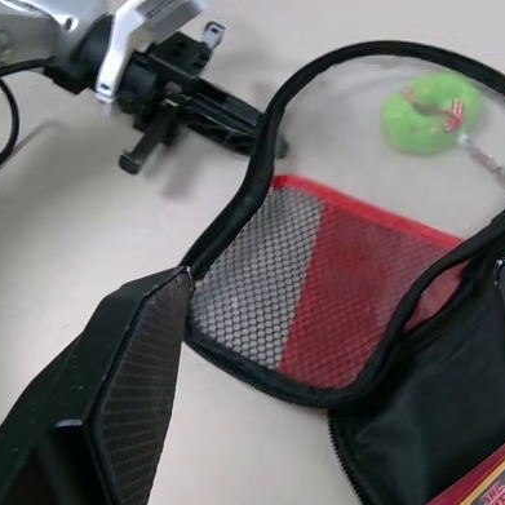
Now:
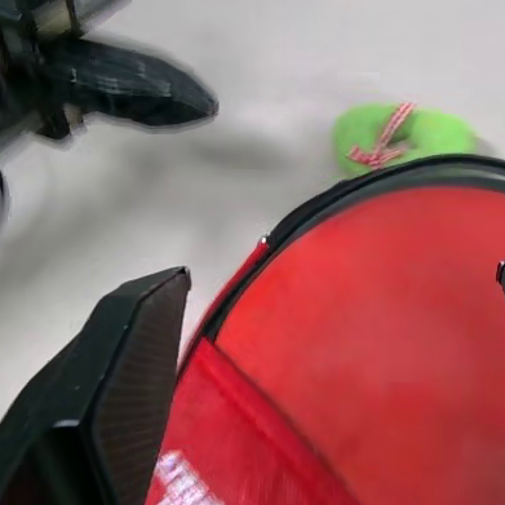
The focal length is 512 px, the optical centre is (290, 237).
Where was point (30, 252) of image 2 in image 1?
[13, 184]
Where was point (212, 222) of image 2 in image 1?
[184, 183]
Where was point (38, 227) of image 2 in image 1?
[22, 163]
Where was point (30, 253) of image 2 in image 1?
[13, 186]
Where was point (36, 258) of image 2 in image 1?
[19, 191]
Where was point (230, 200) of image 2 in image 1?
[201, 166]
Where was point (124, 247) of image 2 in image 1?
[103, 193]
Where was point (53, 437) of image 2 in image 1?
on the gripper
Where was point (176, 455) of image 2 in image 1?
hidden
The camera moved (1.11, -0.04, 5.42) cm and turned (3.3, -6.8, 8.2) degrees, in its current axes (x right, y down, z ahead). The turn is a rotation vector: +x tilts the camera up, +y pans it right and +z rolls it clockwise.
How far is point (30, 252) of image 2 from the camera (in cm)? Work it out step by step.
Same point in image 1: (13, 184)
Lens distortion: small
With the camera's turn undone = (13, 184) rotated by (-3.3, 6.8, -8.2) degrees = (85, 249)
Parallax in x = 85 − 30 = 55 px
Pixels from centre = 85 − 290 = -205 px
Depth = (focal length × move right − pixels from centre × move ahead) ÷ parallax = (512 × 1.11 − (-205) × 5.42) ÷ 55 = (568.32 − (-1111.1)) ÷ 55 = 1679.42 ÷ 55 = 30.5 cm
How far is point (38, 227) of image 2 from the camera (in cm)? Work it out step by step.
Same point in image 1: (22, 163)
Lens distortion: small
With the camera's turn undone = (22, 163) rotated by (-3.3, 6.8, -8.2) degrees = (91, 228)
Parallax in x = 91 − 38 = 53 px
Pixels from centre = 91 − 290 = -199 px
Depth = (focal length × move right − pixels from centre × move ahead) ÷ parallax = (512 × 1.11 − (-199) × 5.42) ÷ 53 = (568.32 − (-1078.58)) ÷ 53 = 1646.9 ÷ 53 = 31.1 cm
